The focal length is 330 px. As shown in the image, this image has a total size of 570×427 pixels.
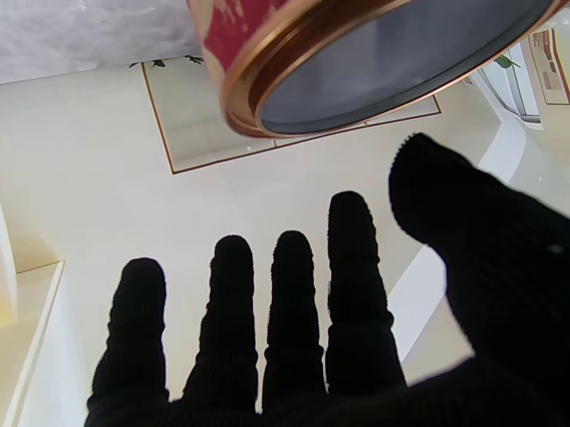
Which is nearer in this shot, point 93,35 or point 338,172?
point 93,35

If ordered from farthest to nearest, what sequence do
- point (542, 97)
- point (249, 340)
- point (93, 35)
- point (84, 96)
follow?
point (542, 97) > point (84, 96) > point (93, 35) > point (249, 340)

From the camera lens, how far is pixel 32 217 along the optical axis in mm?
327

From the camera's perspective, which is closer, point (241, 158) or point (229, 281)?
point (229, 281)

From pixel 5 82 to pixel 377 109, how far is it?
1.205 feet

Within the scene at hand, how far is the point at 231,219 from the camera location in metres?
0.36

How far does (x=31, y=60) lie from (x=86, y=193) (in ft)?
0.41

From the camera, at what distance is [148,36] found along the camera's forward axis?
0.32m

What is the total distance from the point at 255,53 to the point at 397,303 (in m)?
0.35

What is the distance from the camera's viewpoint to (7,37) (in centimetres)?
26.8

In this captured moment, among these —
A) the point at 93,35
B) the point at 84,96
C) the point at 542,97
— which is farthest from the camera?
the point at 542,97

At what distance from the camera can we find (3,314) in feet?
1.01

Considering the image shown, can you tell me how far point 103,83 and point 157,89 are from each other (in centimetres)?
5.3

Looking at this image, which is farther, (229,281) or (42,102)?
(42,102)

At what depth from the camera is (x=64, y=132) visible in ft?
1.12

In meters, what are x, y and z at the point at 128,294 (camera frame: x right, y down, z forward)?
(-0.057, 0.030, 0.122)

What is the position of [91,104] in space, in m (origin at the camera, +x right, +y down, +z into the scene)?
(-0.201, -0.114, 0.350)

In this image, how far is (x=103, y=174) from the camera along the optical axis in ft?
1.13

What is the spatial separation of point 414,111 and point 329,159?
0.14 m

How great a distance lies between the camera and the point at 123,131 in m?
0.35

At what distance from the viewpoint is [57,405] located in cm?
30.0

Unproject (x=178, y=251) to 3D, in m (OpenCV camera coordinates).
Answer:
(-0.110, 0.040, 0.343)

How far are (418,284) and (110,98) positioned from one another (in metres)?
0.40
